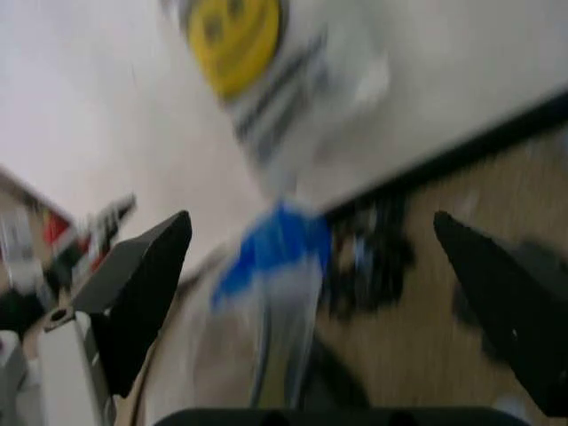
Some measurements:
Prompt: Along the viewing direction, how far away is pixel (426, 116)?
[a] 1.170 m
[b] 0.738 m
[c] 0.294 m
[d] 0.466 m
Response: d

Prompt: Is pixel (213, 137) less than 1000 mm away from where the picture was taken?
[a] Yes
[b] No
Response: a

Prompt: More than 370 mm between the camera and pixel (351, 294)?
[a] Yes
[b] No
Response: a

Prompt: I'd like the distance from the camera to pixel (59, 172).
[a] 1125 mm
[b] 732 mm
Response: b

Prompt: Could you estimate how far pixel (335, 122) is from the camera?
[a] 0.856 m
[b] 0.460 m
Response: b

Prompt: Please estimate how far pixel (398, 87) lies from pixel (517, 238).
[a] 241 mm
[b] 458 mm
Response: a

